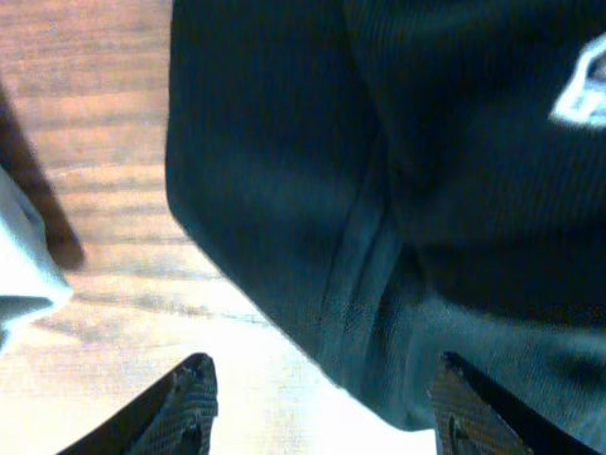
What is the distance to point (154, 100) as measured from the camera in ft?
0.428

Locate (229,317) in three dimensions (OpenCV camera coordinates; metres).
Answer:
(-0.029, 0.035, 0.161)

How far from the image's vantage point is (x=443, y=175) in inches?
4.83

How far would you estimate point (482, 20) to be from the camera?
0.350 feet

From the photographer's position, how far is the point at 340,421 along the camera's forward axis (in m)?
0.178

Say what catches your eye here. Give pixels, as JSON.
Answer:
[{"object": "black fabric", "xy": [486, 204]}]

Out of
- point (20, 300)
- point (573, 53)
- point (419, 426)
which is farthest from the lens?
point (419, 426)

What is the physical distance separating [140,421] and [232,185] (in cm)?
8.5

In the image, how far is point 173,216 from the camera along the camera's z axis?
0.146m

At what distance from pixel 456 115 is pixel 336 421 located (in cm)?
13.6

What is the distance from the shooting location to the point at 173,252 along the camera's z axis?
0.497 ft

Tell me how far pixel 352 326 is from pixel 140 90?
0.105m

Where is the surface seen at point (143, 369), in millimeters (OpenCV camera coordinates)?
(-67, 60, 176)

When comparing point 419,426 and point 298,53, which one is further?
point 419,426

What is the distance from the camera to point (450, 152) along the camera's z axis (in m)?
0.120

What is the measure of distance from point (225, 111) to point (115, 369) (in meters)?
0.121

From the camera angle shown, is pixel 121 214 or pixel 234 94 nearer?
pixel 234 94

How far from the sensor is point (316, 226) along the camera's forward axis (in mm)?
138
